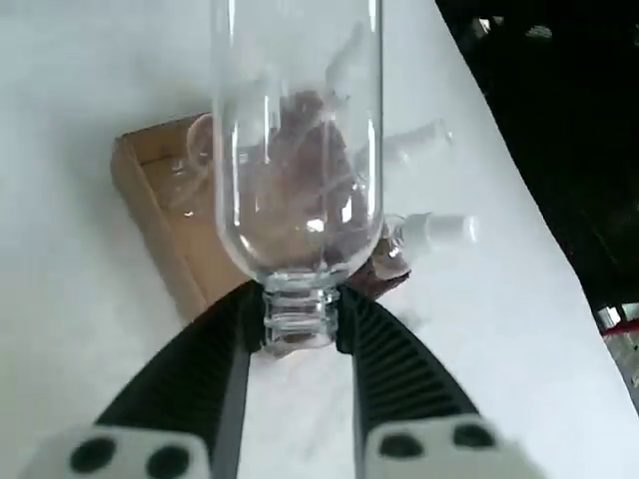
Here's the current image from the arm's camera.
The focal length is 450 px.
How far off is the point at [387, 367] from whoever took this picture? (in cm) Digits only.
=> 10.0
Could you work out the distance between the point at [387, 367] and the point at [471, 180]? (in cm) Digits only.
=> 41.9
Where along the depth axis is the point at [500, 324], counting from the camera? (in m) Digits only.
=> 0.432
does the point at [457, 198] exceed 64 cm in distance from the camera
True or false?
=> false
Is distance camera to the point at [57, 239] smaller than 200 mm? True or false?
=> false
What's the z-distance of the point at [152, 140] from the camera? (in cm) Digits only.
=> 30.0
